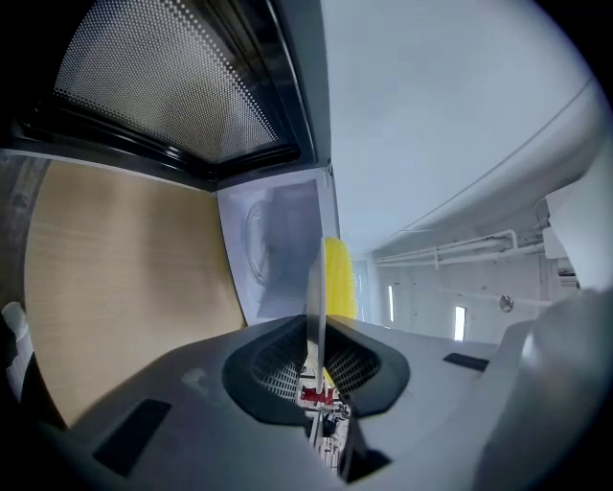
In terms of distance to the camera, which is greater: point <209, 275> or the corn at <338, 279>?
Point <209, 275>.
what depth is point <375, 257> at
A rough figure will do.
4.90 m.
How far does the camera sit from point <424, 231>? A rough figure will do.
2.07 m.
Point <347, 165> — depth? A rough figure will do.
0.61 m.
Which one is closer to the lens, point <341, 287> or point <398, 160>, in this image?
Point <341, 287>.
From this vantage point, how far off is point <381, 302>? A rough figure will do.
4.66 m.
